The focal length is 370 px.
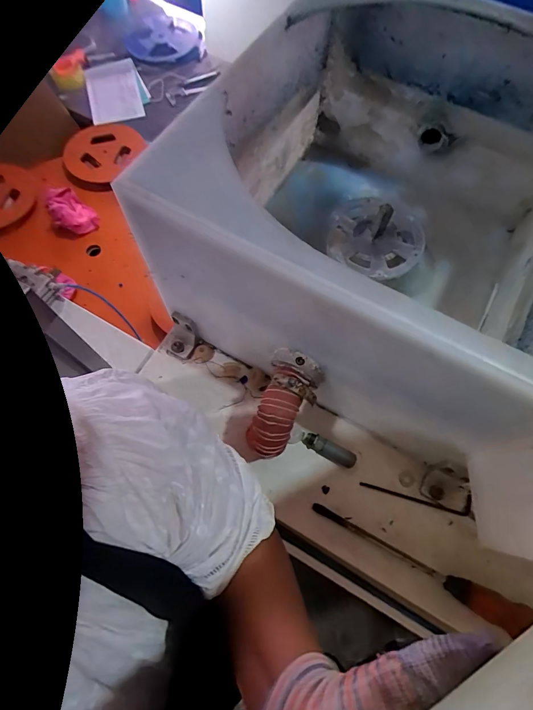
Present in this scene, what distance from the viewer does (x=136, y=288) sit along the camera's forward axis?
3.702ft

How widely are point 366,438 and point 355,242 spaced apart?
0.276 meters

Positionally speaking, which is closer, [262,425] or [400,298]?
[400,298]

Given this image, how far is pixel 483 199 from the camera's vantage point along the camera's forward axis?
592 millimetres

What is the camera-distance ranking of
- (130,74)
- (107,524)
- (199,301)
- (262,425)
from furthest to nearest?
(130,74), (199,301), (262,425), (107,524)

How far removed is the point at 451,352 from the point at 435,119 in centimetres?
47.1

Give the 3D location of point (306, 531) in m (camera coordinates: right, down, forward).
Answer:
(0.050, 0.220, 0.462)

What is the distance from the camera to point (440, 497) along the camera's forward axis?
0.471 meters

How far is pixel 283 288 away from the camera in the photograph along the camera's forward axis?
12.57 inches

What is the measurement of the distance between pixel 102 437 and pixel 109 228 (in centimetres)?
117.6

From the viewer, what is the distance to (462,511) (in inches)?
18.50

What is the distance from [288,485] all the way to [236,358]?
0.621ft

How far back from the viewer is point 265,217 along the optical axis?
1.043 ft

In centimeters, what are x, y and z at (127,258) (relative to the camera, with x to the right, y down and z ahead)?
(-43.1, -29.9, 114.4)

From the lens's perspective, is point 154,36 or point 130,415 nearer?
point 130,415

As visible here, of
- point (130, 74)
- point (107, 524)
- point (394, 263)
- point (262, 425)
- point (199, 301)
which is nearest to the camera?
point (107, 524)

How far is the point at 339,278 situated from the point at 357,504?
1.045ft

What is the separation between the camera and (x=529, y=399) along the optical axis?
26.6 cm

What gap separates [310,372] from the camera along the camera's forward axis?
0.404 m

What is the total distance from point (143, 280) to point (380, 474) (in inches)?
36.18

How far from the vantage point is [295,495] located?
473 mm

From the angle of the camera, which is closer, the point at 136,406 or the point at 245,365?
the point at 136,406

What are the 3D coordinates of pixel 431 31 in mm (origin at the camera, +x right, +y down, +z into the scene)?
(217, -427, 487)
